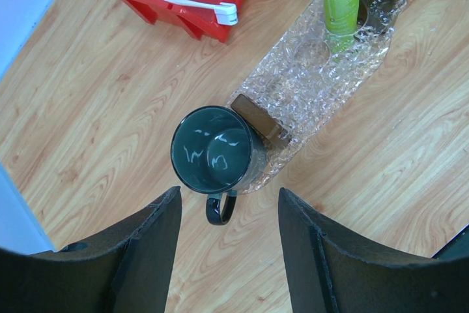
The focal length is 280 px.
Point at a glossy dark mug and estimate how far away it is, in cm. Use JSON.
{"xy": [217, 149], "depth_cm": 36.8}
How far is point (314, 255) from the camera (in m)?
0.084
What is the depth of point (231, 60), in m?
0.388
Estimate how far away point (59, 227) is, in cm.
46.7
